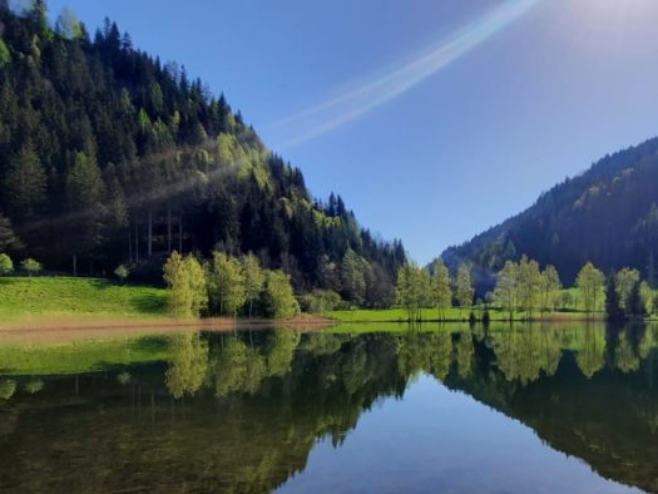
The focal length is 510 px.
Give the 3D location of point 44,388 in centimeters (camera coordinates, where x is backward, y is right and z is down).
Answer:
(-3277, -1594, 854)

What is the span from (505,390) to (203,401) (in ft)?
57.8

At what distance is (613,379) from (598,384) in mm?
2755

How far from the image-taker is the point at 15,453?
60.4ft

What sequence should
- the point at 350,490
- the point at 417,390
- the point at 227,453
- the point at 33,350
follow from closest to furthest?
the point at 350,490 < the point at 227,453 < the point at 417,390 < the point at 33,350

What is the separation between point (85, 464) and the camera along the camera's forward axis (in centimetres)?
1700

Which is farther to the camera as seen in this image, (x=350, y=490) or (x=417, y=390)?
(x=417, y=390)

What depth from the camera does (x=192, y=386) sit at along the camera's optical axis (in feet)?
107

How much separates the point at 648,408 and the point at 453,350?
38558 millimetres

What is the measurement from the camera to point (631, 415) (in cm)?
2076

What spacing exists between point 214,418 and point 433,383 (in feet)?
55.7

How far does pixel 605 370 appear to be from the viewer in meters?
36.6

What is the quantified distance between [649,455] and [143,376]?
32.1m

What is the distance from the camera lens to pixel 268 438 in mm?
19522

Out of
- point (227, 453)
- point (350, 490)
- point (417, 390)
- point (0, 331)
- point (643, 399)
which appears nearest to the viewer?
point (350, 490)

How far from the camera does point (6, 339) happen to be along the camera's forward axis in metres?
74.8

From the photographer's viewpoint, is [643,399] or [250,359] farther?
[250,359]

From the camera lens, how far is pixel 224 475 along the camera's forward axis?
50.0 feet

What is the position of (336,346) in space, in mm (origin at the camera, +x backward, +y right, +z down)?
(-66514, 1415, 13241)

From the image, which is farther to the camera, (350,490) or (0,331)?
(0,331)

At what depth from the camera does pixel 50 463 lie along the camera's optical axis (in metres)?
17.1

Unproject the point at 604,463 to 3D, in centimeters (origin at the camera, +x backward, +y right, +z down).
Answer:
(-1446, 892, 699)

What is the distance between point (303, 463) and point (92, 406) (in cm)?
1473
